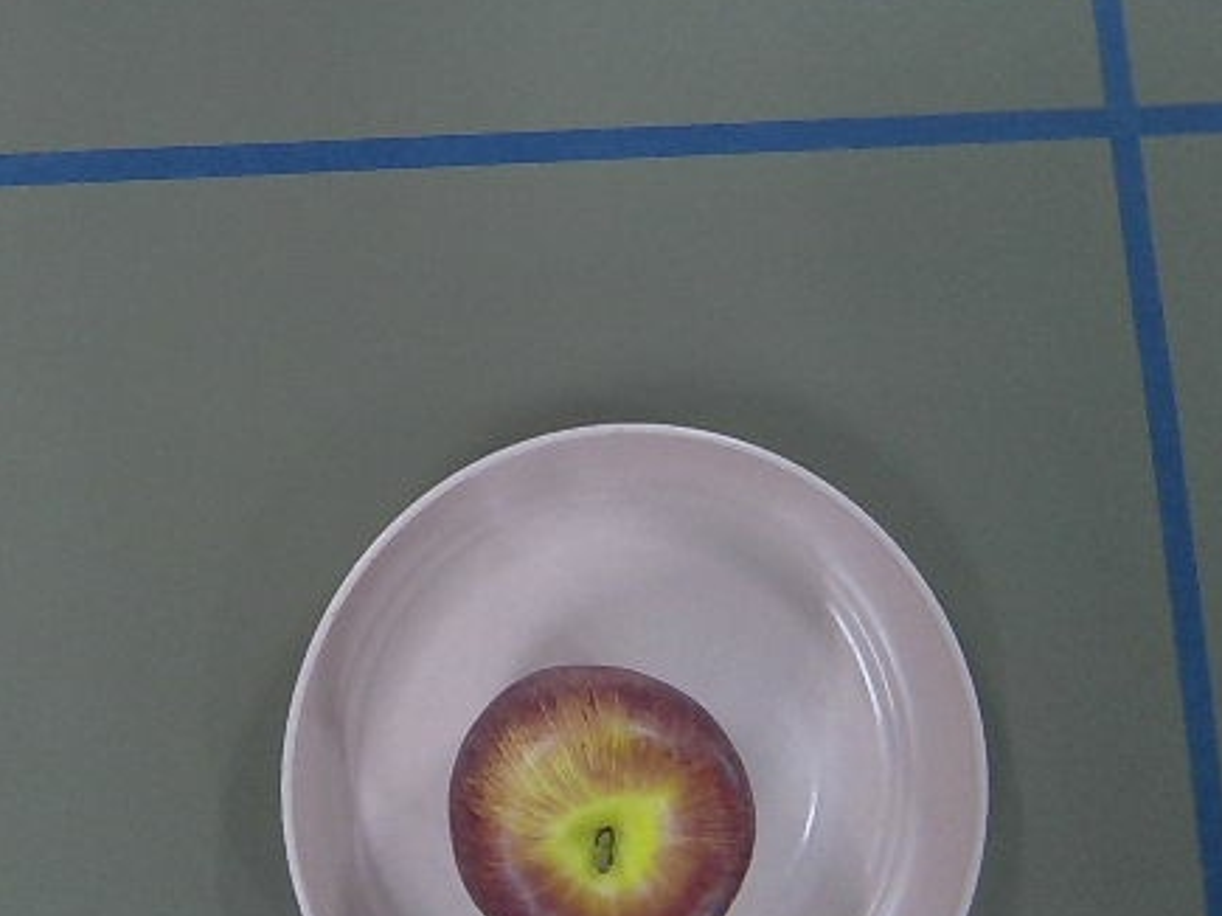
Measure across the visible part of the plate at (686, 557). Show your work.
Real span ≈ 20.3 cm
Edges: (285, 754), (984, 754)
Apparent span = 984 - 285 = 699 px
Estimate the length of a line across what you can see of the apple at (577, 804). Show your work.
Real span ≈ 7.6 cm
Edges: (465, 737), (732, 897)
Apparent span = √((732 - 465)² + (897 - 737)²) = 311 px
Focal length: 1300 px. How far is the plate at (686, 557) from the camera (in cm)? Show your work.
Depth = focal length × real span / apparent span = 1300 × 20.3 / 699 = 37.8 cm
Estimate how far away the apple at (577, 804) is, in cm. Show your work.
Depth = focal length × real span / apparent span = 1300 × 7.6 / 311 = 31.8 cm
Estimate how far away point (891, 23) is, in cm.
42.5
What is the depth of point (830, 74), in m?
0.422
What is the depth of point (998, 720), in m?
0.404
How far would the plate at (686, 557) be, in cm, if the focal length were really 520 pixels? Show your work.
Depth = focal length × real span / apparent span = 520 × 20.3 / 699 = 15.1 cm
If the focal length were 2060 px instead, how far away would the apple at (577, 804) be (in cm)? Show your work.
Depth = focal length × real span / apparent span = 2060 × 7.6 / 311 = 50.3 cm
